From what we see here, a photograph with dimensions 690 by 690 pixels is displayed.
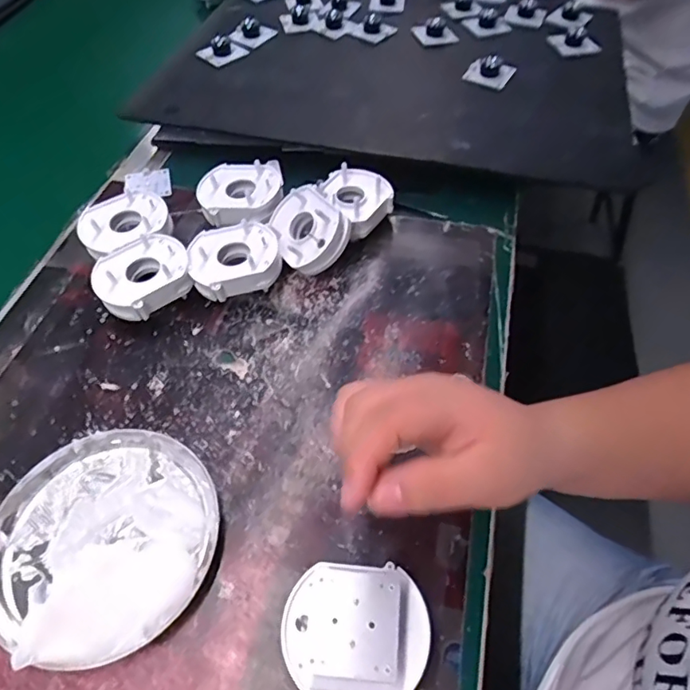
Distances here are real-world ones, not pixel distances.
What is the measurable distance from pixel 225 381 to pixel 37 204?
2.196 feet

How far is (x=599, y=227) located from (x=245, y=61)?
31.48 inches

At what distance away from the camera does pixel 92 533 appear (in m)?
0.308

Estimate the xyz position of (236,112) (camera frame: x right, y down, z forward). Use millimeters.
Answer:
(-105, -224, 504)

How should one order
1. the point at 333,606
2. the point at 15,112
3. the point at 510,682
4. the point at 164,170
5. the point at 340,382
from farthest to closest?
the point at 15,112, the point at 164,170, the point at 510,682, the point at 340,382, the point at 333,606

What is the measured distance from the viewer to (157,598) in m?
0.279

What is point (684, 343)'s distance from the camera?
1237mm

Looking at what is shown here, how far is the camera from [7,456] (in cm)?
34.1

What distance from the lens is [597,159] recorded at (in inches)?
21.53

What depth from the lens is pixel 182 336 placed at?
396 mm

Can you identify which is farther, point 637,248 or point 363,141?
point 637,248

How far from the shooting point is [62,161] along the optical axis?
85.1 cm

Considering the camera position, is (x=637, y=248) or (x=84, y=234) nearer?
(x=84, y=234)

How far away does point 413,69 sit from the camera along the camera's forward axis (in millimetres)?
564

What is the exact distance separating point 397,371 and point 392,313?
0.053 meters

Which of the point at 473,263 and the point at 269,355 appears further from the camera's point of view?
the point at 473,263

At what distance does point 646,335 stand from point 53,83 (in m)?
1.303

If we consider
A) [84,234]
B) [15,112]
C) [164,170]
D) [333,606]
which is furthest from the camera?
[15,112]

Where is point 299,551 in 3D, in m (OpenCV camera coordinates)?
(-0.026, 0.119, 0.302)

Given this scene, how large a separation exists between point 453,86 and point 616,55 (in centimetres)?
19.8

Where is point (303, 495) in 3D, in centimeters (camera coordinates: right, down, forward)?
(-2.5, 9.2, 32.0)

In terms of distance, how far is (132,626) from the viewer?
27.0cm

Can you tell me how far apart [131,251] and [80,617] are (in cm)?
25.5
